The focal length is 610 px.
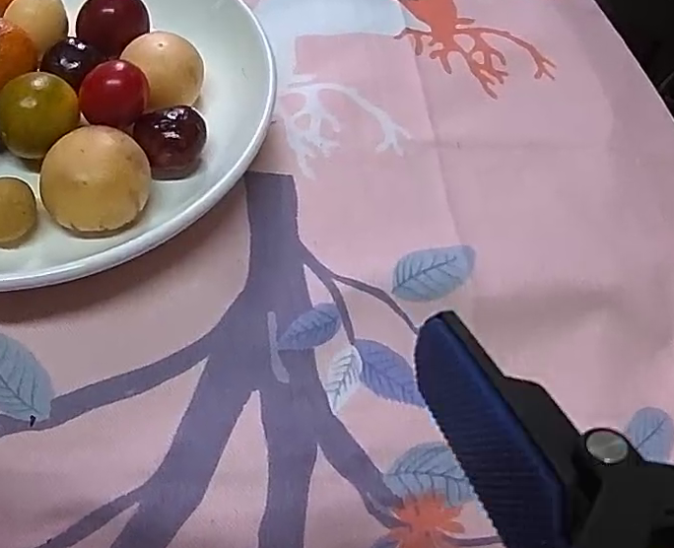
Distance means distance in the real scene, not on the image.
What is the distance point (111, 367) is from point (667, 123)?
380 millimetres

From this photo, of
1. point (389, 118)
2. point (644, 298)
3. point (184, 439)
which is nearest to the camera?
point (184, 439)

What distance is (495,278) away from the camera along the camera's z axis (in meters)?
0.268

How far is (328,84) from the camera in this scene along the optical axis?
322 mm

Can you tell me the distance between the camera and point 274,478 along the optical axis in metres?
0.207

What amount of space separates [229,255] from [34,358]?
0.090 metres

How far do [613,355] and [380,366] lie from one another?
4.47 inches

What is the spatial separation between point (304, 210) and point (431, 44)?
0.518ft

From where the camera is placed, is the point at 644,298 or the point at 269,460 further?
the point at 644,298

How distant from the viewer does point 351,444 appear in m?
0.220

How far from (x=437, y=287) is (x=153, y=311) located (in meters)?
0.119

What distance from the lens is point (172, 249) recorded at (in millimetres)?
246

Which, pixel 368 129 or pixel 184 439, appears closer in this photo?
pixel 184 439

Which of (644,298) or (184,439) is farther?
(644,298)

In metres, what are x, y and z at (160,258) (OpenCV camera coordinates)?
(-0.072, -0.006, 0.242)

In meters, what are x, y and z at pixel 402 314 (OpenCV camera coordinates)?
(0.028, 0.017, 0.253)

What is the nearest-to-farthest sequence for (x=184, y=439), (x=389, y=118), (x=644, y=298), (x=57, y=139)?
(x=184, y=439)
(x=57, y=139)
(x=644, y=298)
(x=389, y=118)

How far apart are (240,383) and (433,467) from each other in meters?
0.080

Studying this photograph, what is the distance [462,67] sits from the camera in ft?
1.147

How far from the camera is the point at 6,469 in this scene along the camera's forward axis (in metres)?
0.181

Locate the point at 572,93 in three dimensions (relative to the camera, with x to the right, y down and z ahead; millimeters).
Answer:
(155, -103, 354)

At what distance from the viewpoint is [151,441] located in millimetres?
203

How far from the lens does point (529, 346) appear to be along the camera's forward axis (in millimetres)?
256
